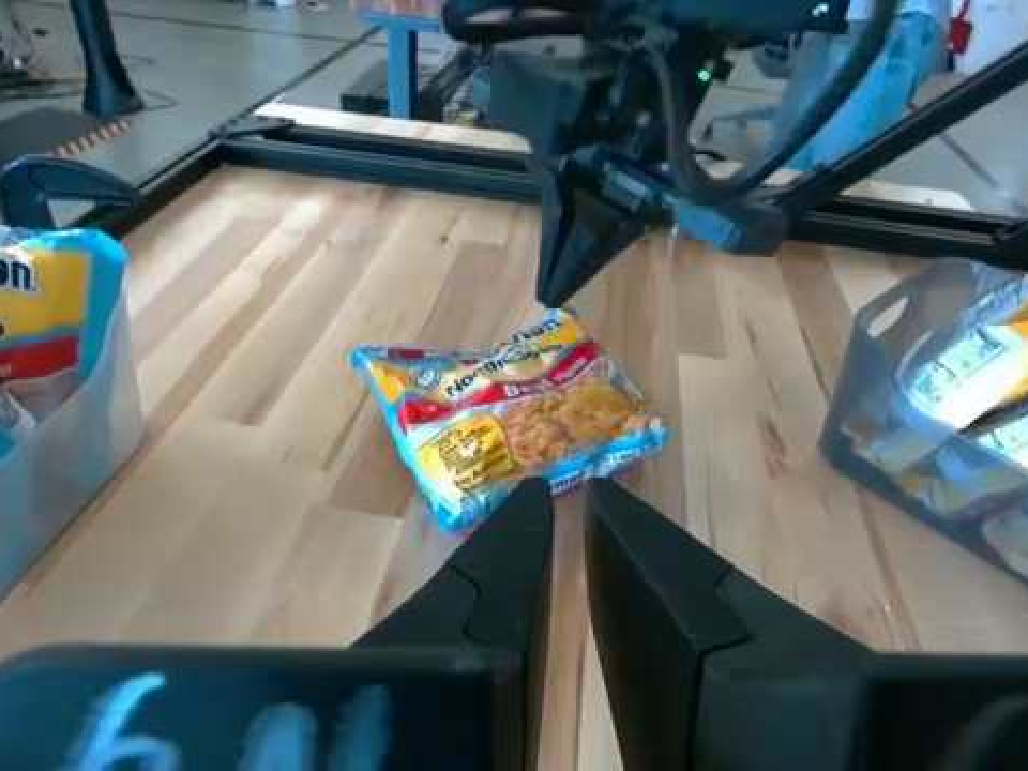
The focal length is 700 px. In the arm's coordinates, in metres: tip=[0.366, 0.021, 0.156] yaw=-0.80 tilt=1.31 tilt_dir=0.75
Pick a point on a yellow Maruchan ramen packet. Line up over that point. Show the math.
Yellow Maruchan ramen packet: pixel (1005, 352)
Going straight down, the gripper lands: below the picture
Offset right in the picture ≈ 0.204 m
Offset up in the picture ≈ 0.170 m
Picture right, in the arm's axes = (cos(yaw), sin(yaw)) = (cos(-0.80), sin(-0.80)) = (0.697, -0.717)
Picture up, in the arm's axes = (-sin(yaw), cos(yaw)) = (0.717, 0.697)
Move = offset right × picture right + offset up × picture up = 0.204 × (0.697, -0.717) + 0.170 × (0.717, 0.697) = (0.264, -0.028) m
Target = tip + move = (0.366, 0.021) + (0.264, -0.028) = (0.630, -0.007) m
Distance to move = √(0.264² + (-0.028)²) = 0.265 m
Lined up already (within 0.02 m)? 0.265 ≥ 0.02, so no
